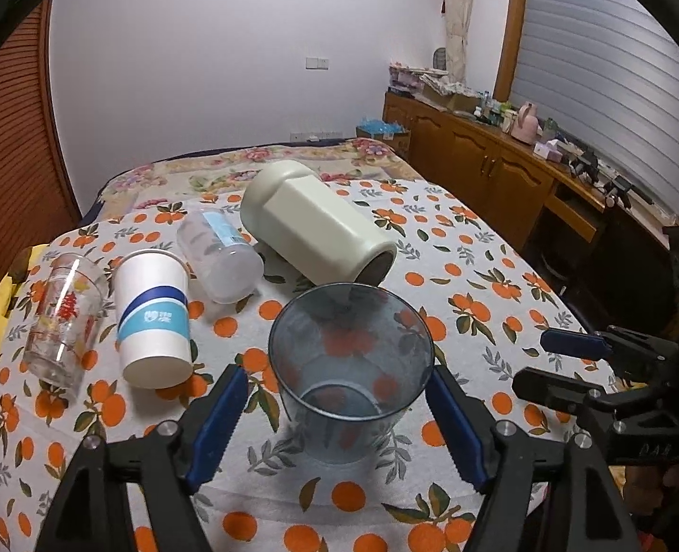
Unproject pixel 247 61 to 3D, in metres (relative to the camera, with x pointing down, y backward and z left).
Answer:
(-1.482, -1.527, 0.622)

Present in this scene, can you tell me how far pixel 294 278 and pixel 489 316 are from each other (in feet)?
0.654

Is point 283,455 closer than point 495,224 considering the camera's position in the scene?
Yes

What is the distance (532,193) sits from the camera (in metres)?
1.138

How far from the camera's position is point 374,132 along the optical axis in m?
1.815

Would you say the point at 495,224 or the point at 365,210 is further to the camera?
the point at 495,224

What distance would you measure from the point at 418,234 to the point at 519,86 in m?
1.968

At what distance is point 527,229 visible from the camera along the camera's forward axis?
122.8 cm

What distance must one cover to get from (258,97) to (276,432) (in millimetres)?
2171

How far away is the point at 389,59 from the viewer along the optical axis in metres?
1.840

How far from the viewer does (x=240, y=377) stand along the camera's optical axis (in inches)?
3.83

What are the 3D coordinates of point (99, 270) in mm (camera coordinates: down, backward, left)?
(-9, -199, 219)

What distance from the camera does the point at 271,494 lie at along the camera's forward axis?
135 millimetres

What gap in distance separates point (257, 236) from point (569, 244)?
1.582 meters

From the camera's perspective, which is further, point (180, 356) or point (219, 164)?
point (219, 164)

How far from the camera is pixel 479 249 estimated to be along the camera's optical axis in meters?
0.355

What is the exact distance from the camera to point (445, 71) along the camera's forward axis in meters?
1.695

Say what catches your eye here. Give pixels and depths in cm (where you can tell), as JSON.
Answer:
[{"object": "clear blue plastic cup", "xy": [348, 371]}, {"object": "printed glass", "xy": [64, 319]}, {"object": "cream jar", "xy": [312, 224], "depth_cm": 22.8}, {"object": "white paper cup", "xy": [154, 319], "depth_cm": 15.7}, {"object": "wooden cabinet", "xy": [483, 163], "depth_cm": 138.6}, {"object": "frosted plastic cup", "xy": [220, 257], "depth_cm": 21.5}]
